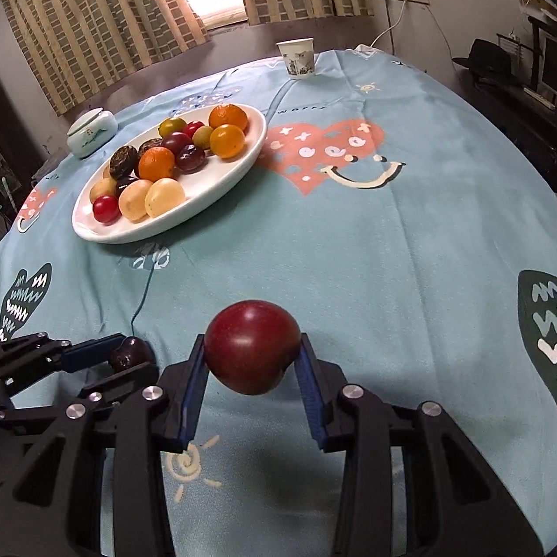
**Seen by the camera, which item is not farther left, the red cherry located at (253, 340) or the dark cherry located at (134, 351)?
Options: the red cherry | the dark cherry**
the red cherry

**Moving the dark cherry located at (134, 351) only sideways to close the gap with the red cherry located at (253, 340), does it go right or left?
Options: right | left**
right

